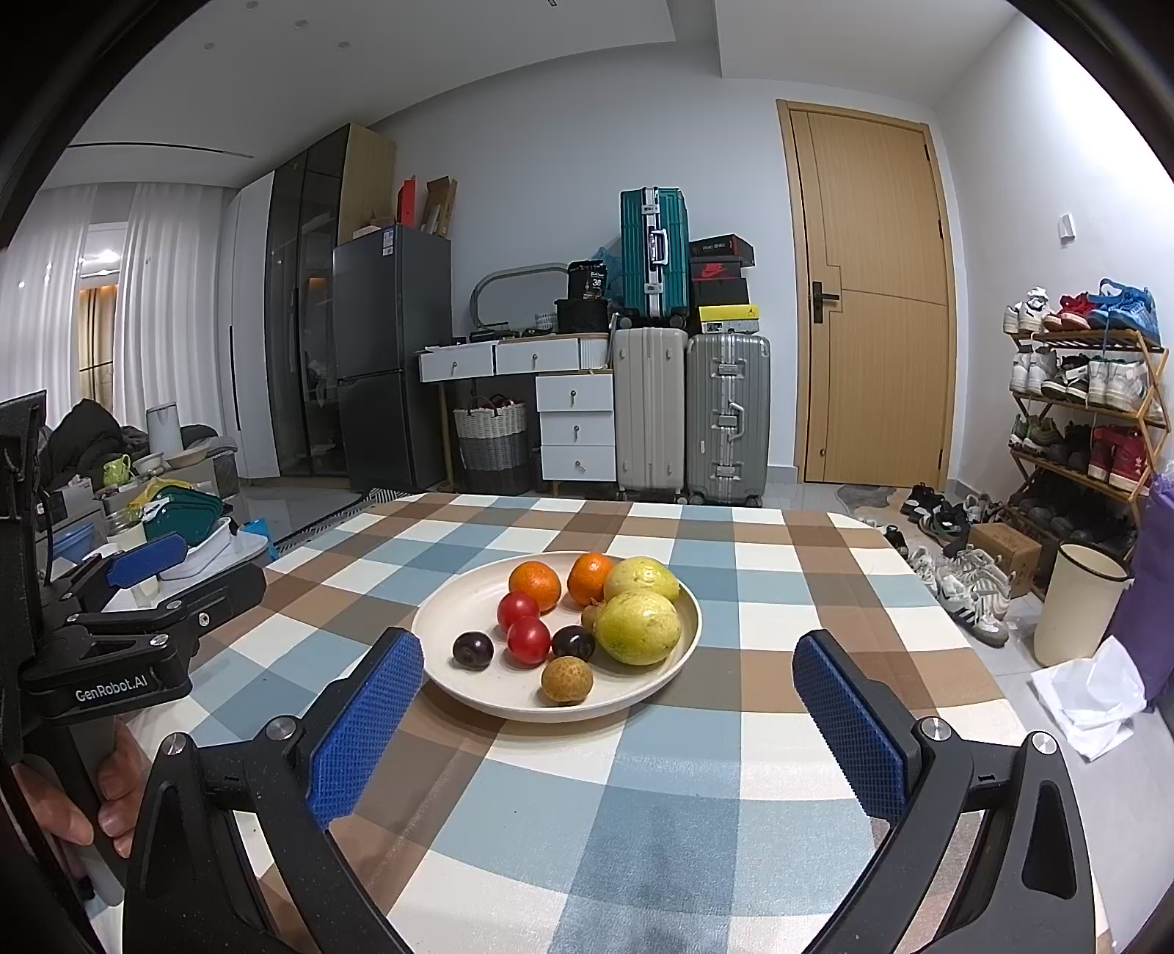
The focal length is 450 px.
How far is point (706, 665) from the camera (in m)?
0.317
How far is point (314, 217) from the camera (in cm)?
219.7
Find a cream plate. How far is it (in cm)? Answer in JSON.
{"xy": [507, 690], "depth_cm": 28.6}
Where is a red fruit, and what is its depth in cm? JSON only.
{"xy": [527, 641], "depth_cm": 30.7}
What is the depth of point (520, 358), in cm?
215.9
